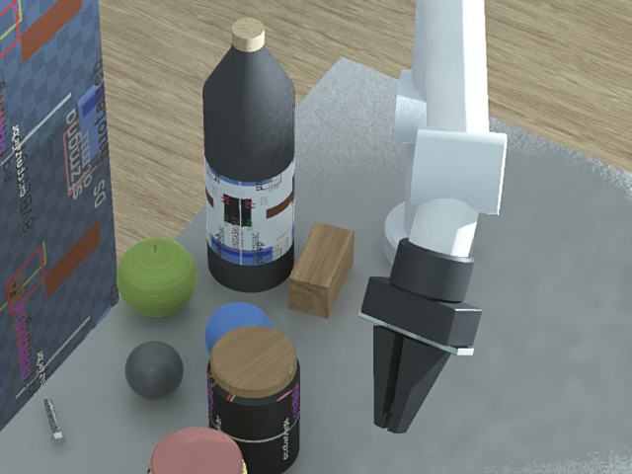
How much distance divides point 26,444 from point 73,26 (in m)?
0.708

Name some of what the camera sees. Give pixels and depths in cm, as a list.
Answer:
- ball (154, 370): 225.0 cm
- bolt (54, 425): 225.3 cm

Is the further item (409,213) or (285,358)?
(409,213)

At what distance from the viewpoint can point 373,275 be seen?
2.409m

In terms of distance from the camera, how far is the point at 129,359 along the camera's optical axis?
7.429 feet

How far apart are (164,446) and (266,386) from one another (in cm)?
10.7

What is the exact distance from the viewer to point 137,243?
2343 mm

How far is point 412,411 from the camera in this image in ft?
6.793

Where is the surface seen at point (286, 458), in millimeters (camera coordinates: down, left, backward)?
(206, 27, -2211)

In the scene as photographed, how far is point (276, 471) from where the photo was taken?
2.213m

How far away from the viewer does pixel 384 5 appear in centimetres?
397.1

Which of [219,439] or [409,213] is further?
[409,213]

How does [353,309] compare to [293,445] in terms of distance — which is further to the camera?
[353,309]

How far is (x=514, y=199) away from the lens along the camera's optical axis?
2488 millimetres

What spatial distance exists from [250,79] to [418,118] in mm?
171

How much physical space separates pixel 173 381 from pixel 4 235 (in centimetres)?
64.8

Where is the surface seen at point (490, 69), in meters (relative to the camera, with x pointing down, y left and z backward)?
(-0.272, -0.283, -3.861)

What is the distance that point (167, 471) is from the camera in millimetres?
2082
